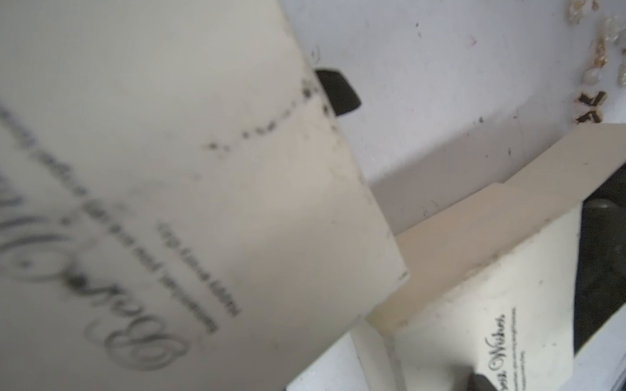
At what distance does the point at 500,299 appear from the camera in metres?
0.077

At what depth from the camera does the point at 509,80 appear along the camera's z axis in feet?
0.381

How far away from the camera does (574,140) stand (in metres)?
0.126

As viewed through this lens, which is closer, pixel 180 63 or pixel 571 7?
pixel 180 63

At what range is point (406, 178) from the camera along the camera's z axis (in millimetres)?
105

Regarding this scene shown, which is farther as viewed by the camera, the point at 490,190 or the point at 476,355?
the point at 490,190

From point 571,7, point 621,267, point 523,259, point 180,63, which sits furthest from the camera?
point 571,7

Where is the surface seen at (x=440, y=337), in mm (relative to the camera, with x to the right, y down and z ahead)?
(33, 34, 72)

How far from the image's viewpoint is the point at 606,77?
14.1 cm

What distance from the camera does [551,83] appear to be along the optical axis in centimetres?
12.6

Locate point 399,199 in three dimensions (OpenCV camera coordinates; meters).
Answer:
(0.032, 0.002, 0.106)

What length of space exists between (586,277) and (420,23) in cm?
10.8

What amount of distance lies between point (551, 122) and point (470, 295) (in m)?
0.111

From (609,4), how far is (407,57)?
0.126 metres

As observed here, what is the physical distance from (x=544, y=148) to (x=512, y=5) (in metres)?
0.065

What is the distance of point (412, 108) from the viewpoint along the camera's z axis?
0.101 metres

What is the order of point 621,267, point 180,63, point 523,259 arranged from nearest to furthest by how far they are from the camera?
1. point 180,63
2. point 523,259
3. point 621,267

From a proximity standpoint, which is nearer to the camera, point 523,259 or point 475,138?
point 523,259

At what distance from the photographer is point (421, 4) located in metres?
0.094

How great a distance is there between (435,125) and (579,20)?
0.309 ft

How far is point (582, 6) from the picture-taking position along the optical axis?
0.401 feet

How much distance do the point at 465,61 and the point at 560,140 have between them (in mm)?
73

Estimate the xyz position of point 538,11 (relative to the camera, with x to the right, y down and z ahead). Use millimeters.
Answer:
(94, -72, 115)
